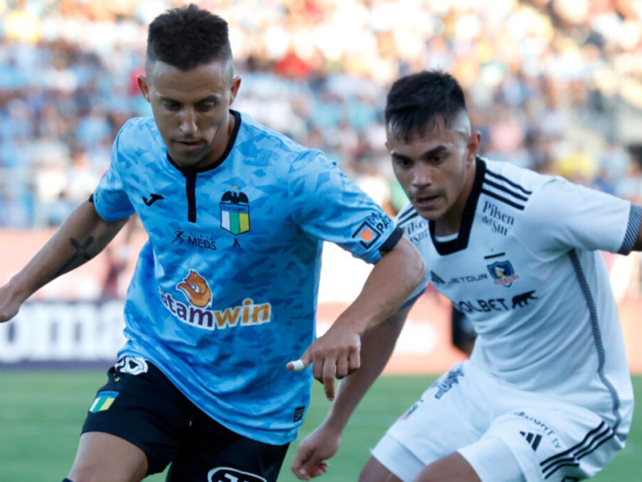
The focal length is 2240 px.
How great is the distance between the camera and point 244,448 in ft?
28.1

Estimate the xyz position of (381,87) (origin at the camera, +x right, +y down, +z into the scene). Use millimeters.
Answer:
(1074, -2722, 39713)

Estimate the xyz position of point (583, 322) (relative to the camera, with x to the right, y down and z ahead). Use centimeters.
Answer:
(113, 35, 963)

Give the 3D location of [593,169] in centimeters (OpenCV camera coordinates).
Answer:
(477, -125, 3922)

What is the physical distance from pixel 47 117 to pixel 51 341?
19.4ft

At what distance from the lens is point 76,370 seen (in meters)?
28.1

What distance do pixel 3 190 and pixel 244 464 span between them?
21.5 meters

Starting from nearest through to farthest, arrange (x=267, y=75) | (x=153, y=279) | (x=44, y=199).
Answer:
(x=153, y=279), (x=44, y=199), (x=267, y=75)

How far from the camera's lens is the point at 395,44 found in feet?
135

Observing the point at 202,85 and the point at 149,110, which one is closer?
the point at 202,85

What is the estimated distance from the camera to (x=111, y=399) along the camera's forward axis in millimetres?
8247

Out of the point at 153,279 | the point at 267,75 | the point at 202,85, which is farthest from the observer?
the point at 267,75

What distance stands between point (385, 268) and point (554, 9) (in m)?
37.5

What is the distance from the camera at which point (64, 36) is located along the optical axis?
35.5 meters

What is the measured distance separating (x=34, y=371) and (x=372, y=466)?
18.5 metres

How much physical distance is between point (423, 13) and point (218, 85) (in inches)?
1379

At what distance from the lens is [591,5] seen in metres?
44.5

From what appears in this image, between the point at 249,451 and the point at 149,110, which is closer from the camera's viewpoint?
the point at 249,451

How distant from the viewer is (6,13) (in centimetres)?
3528

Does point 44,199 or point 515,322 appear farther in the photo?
point 44,199

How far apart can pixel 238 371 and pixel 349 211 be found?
3.72ft

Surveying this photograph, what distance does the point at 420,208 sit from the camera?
9380 millimetres

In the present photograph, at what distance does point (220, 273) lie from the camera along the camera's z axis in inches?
328
